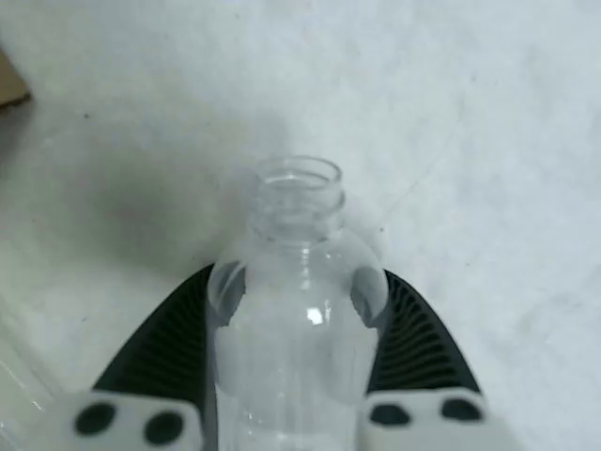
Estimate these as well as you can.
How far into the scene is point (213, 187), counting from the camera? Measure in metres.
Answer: 0.126 m
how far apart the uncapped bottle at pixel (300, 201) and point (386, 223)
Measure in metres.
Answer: 0.029 m
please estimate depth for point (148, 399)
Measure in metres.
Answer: 0.079 m
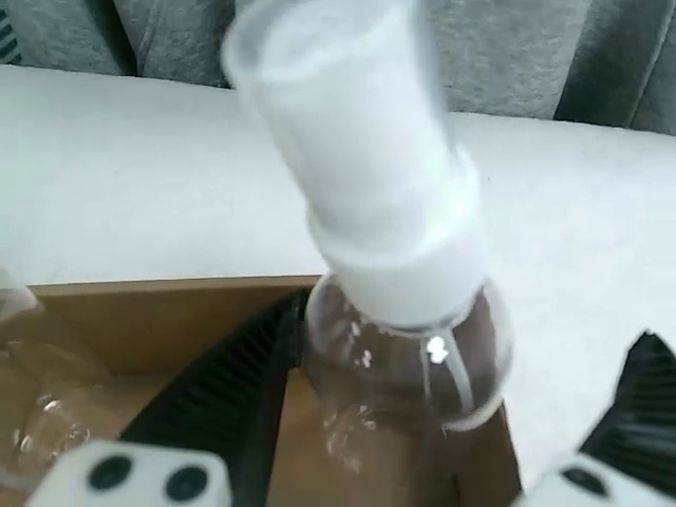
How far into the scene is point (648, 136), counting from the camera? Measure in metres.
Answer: 0.280 m
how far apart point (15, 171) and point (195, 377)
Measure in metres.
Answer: 0.232 m
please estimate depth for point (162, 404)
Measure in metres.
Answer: 0.089 m
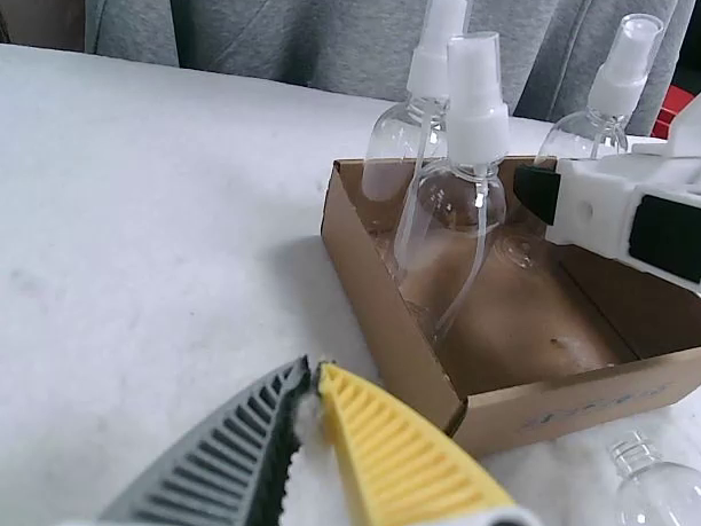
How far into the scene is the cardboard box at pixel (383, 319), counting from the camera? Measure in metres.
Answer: 0.241 m
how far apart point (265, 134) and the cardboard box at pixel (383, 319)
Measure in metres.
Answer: 0.208 m
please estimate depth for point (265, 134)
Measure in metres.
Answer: 0.389 m
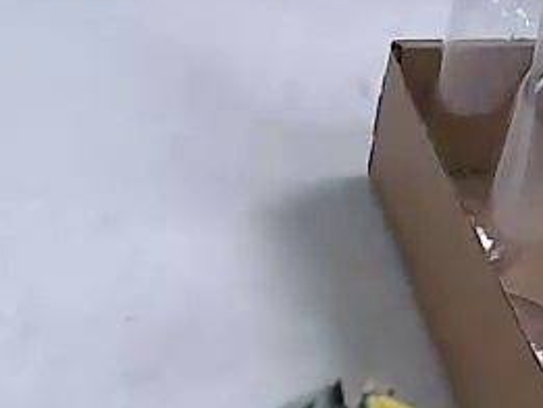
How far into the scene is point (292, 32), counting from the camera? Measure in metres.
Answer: 0.381 m
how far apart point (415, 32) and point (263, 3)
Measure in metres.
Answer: 0.064 m
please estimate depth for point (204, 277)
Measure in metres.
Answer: 0.280 m
